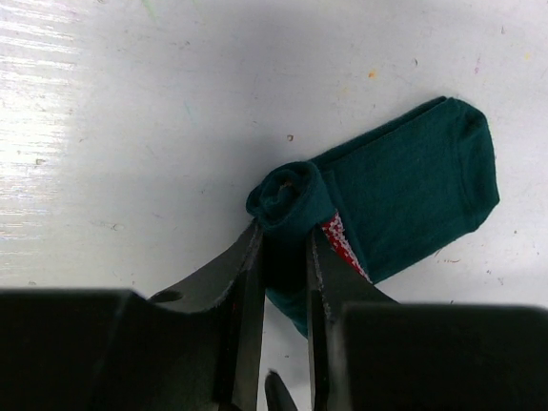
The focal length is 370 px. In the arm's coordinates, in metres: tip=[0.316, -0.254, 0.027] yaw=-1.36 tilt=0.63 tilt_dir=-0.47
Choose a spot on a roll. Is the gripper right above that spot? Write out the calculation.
Roll: at (286, 194)
Where the gripper would land: (288, 228)
Error right in the image: about -0.001 m
Error up in the image: about 0.016 m
Image right, in the arm's axes = (cos(yaw), sin(yaw)) = (cos(-1.36), sin(-1.36)) = (0.209, -0.978)
Image up, in the arm's axes = (-sin(yaw), cos(yaw)) = (0.978, 0.209)
Move = error right * image right + error up * image up = -0.001 * (0.209, -0.978) + 0.016 * (0.978, 0.209) = (0.015, 0.004) m
Target = tip + move = (0.316, -0.254) + (0.015, 0.004) = (0.331, -0.250) m
Distance to move = sqrt(0.015^2 + 0.004^2) = 0.016 m
Lined up (within 0.02 m)? 0.016 < 0.02, so yes
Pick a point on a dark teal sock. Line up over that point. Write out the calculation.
Dark teal sock: at (419, 182)
Where the gripper would land: (288, 228)
Error right in the image: about 0.073 m
Error up in the image: about 0.005 m
Image right, in the arm's axes = (cos(yaw), sin(yaw)) = (cos(-1.36), sin(-1.36)) = (0.209, -0.978)
Image up, in the arm's axes = (-sin(yaw), cos(yaw)) = (0.978, 0.209)
Move = error right * image right + error up * image up = 0.073 * (0.209, -0.978) + 0.005 * (0.978, 0.209) = (0.020, -0.070) m
Target = tip + move = (0.316, -0.254) + (0.020, -0.070) = (0.336, -0.324) m
Distance to move = sqrt(0.020^2 + (-0.070)^2) = 0.073 m
Already lined up (within 0.02 m)? 0.073 >= 0.02, so no
